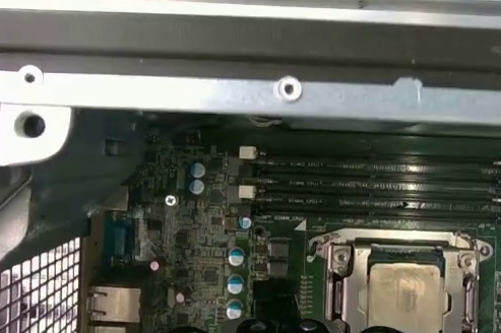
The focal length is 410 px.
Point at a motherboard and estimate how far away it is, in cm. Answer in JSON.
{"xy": [435, 239], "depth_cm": 22.2}
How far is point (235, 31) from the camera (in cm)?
7.6
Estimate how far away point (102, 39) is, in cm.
7.6
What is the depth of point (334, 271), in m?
0.220
